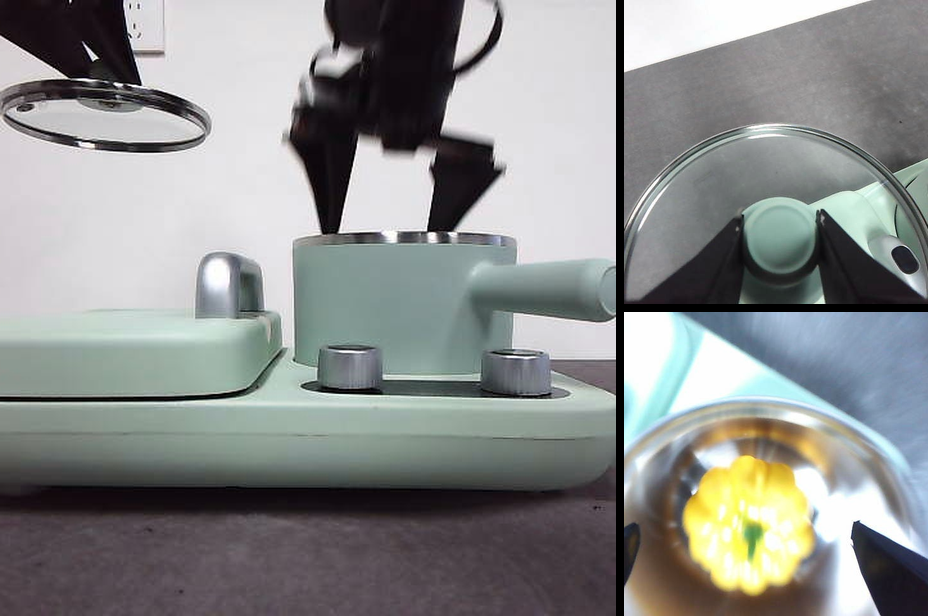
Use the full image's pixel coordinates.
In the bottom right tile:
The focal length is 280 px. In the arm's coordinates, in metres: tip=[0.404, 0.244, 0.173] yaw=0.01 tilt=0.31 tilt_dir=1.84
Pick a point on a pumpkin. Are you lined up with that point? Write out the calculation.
Pumpkin: at (749, 531)
Where the gripper would land: (751, 513)
Error right in the image ≈ -0.001 m
Error up in the image ≈ -0.010 m
Image right, in the arm's axes = (cos(yaw), sin(yaw)) = (cos(0.01), sin(0.01)) = (1.000, 0.010)
Image up, in the arm's axes = (-sin(yaw), cos(yaw)) = (-0.010, 1.000)
Move = error right × image right + error up × image up = -0.001 × (1.000, 0.010) + (-0.010) × (-0.010, 1.000) = (-0.001, -0.010) m
Target = tip + move = (0.404, 0.244) + (-0.001, -0.010) = (0.403, 0.234) m
Distance to move = √((-0.001)² + (-0.010)²) = 0.010 m
Lined up (within 0.02 m)? 0.010 < 0.02, so yes
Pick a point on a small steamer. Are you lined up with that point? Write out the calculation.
Small steamer: at (651, 476)
Where the gripper would land: (751, 513)
Error right in the image ≈ -0.064 m
Error up in the image ≈ 0.017 m
Image right, in the arm's axes = (cos(yaw), sin(yaw)) = (cos(0.01), sin(0.01)) = (1.000, 0.010)
Image up, in the arm's axes = (-sin(yaw), cos(yaw)) = (-0.010, 1.000)
Move = error right × image right + error up × image up = -0.064 × (1.000, 0.010) + 0.017 × (-0.010, 1.000) = (-0.064, 0.016) m
Target = tip + move = (0.404, 0.244) + (-0.064, 0.016) = (0.340, 0.260) m
Distance to move = √((-0.064)² + 0.016²) = 0.066 m
Lined up (within 0.02 m)? 0.066 ≥ 0.02, so no
